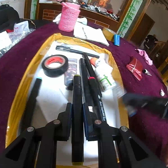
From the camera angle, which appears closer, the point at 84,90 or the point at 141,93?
the point at 84,90

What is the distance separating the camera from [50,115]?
133 mm

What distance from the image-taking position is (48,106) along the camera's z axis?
13.9 centimetres

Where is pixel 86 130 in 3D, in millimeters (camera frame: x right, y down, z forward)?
(3, 43, 72)

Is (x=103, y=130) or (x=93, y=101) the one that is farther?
(x=93, y=101)

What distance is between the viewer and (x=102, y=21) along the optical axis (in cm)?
93.4

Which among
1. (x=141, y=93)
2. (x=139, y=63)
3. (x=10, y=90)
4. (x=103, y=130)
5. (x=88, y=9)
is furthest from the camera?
(x=88, y=9)

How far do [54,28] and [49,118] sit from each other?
0.381 metres

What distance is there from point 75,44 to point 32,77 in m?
0.161

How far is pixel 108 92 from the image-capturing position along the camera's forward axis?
0.201 metres

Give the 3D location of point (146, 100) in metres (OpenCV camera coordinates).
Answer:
(0.087, 0.022, 0.095)

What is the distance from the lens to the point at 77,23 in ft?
1.310

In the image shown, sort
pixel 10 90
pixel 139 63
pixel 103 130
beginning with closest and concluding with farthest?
pixel 103 130 < pixel 10 90 < pixel 139 63

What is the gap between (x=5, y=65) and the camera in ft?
0.490

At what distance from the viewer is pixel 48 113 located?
0.436 feet

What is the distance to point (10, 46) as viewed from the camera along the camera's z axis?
51.3 centimetres

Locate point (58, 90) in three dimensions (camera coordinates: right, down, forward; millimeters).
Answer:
(-50, 13, 163)

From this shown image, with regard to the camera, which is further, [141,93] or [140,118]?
[141,93]

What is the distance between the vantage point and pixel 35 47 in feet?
0.718

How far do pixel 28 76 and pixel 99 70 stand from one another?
0.157m

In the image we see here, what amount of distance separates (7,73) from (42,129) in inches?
6.77

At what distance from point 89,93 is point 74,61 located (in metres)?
0.096

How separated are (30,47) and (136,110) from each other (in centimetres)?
30.8
